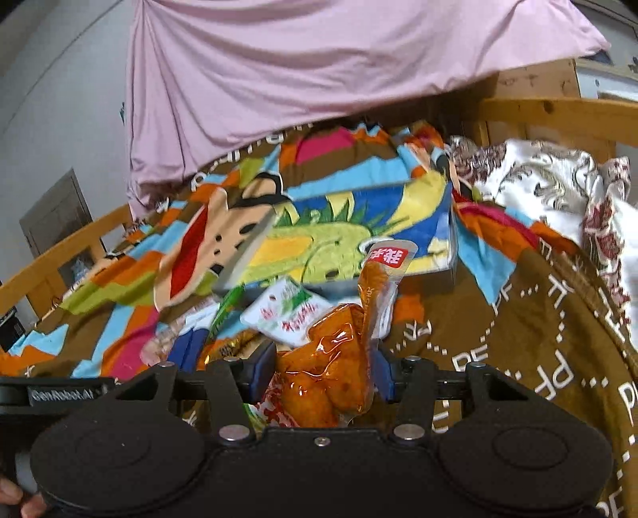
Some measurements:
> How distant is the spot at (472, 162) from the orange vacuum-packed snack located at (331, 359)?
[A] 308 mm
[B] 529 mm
[B]
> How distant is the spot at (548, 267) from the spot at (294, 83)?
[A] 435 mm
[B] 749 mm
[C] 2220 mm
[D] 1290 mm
[B]
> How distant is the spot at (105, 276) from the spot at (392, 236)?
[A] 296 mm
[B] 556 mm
[B]
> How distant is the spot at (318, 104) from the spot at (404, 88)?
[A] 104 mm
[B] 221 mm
[B]
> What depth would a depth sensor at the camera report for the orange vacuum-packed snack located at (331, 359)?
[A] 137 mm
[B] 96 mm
[A]
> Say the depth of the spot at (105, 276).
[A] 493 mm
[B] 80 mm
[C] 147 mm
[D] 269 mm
[A]
